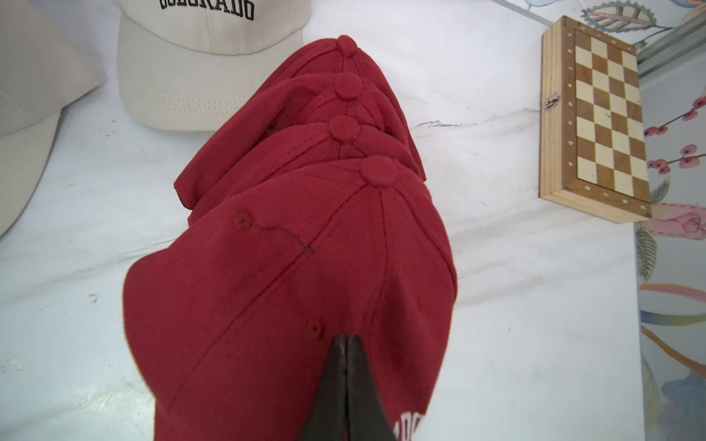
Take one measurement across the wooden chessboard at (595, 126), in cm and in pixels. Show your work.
True size: about 24.4 cm
Endpoints: (595, 214), (597, 30)
Size in pixels = sqrt((597 - 595)^2 + (214 - 30)^2) = 184 px
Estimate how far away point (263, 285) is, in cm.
9.7
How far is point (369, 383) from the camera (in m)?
0.07
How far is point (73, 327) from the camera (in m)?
0.19
